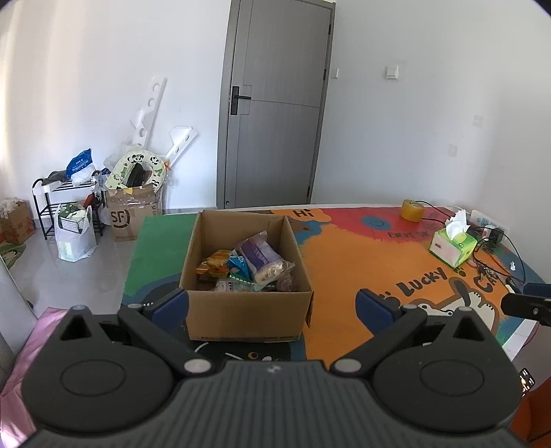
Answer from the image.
Q1. In this picture, how far from the camera is the tabletop at pixel column 344, row 268? Round it.
A1. Roughly 50 centimetres

Q2. In this picture, how far from the camera is pixel column 417, row 160? Round it.
A2. Roughly 113 centimetres

Q3. In this picture, how far from the camera is pixel column 160, row 346? Round it.
A3. Roughly 7 centimetres

